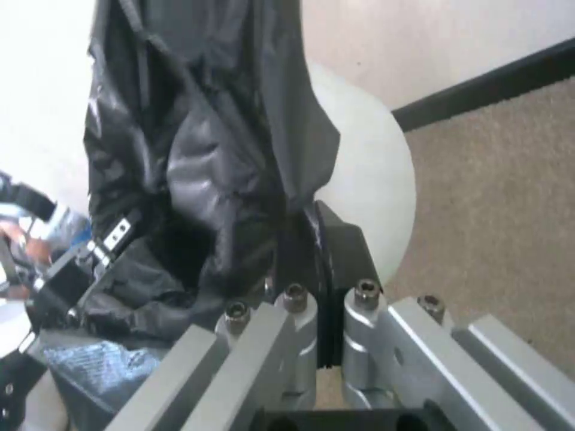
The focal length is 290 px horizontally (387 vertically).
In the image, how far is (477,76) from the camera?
51.9cm

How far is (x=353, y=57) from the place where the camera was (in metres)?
0.54

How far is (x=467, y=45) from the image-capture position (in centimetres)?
48.3

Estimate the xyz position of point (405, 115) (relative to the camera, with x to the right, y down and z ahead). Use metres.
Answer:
(0.246, -0.159, 0.618)

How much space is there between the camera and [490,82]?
1.710 feet

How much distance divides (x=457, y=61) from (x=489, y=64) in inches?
2.01

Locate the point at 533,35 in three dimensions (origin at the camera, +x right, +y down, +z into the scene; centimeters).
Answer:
(37.9, -20.9, 45.0)

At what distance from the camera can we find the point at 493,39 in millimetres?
467

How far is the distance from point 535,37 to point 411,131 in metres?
0.24

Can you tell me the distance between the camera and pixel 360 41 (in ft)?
1.70

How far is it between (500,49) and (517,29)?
0.098 feet

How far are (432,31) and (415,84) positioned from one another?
88 mm

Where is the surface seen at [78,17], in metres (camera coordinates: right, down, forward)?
(-0.450, -0.319, 0.618)

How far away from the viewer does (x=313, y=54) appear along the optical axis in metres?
0.56

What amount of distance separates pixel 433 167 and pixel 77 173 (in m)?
1.36

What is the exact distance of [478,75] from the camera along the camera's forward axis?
0.52 m

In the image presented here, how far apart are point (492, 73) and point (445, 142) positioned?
0.12 metres

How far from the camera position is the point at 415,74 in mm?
543
